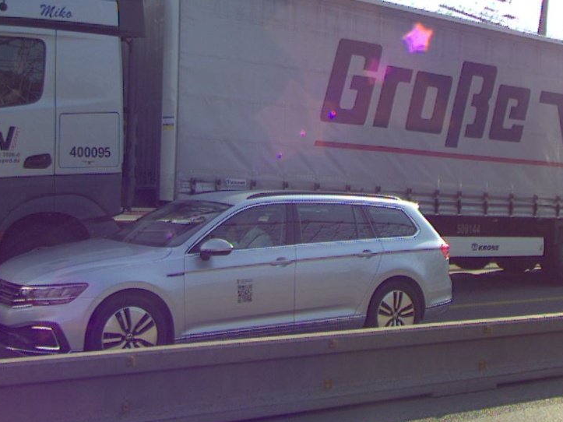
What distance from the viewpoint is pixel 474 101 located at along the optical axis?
39.5ft

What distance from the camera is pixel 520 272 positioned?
14.2 m

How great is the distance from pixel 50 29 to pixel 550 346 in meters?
5.82

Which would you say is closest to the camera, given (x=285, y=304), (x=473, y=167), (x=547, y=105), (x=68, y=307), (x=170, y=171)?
(x=68, y=307)

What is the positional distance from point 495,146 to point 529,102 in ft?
3.64

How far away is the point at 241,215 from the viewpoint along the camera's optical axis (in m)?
8.31

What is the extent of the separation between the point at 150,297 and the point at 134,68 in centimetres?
432

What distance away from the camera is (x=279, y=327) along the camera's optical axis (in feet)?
22.8

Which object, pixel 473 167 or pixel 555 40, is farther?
pixel 555 40

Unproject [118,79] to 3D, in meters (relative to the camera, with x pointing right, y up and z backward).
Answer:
(-2.02, 1.55, -9.28)

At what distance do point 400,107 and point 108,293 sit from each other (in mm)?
6385

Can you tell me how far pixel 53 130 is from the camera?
26.8 feet

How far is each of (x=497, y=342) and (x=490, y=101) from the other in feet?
21.6

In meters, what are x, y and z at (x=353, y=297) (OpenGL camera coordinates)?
(0.66, -0.78, -7.32)

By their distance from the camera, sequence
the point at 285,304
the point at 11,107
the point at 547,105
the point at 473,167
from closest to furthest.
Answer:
the point at 285,304, the point at 11,107, the point at 473,167, the point at 547,105

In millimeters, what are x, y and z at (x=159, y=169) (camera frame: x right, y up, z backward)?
(-1456, 478, -8988)

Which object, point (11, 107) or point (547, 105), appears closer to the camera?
point (11, 107)

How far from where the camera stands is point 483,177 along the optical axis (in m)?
12.2

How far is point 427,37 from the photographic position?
11446 mm

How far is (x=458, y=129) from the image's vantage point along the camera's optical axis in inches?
468

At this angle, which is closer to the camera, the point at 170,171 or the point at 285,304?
the point at 285,304

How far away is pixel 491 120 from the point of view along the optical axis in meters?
12.3

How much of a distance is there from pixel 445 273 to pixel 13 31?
514 cm
